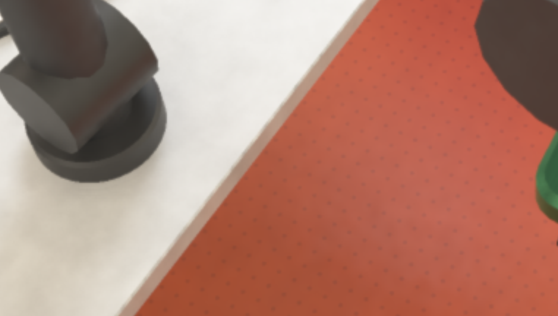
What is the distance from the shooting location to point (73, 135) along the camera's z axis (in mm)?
1272

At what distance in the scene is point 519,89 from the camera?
0.695 meters

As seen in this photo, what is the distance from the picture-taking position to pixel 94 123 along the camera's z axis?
1.287 m

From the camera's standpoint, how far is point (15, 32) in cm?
122.0

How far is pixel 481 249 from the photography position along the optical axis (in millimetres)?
2236

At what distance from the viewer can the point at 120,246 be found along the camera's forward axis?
1318mm

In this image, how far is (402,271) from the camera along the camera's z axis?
87.89 inches
